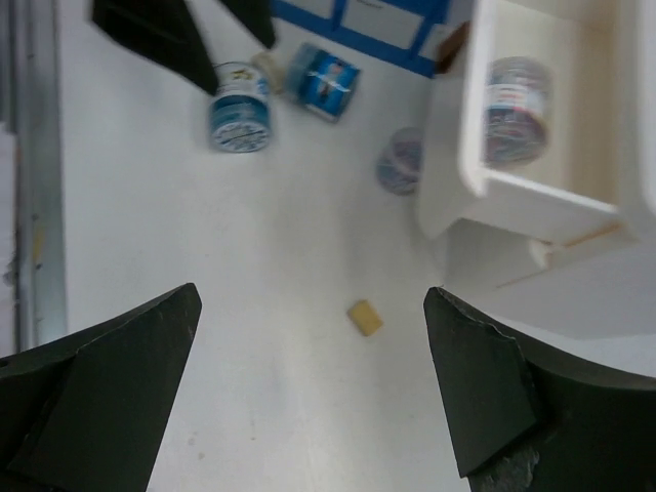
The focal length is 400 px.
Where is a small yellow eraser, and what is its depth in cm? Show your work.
Location: (363, 315)
Edge pixels: (355, 305), (375, 331)
Size in pixels = sqrt((375 - 355)^2 + (331 - 305)^2) = 33 px
Real size ≈ 3.3 cm
Distance from the camera = focal length * real size / size in pixels = 400 * 3.3 / 33 = 40.0 cm
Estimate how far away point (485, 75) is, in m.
0.252
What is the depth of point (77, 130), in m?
0.427
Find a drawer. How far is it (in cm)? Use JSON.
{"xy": [590, 183], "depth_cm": 27.5}
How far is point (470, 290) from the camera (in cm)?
44.1
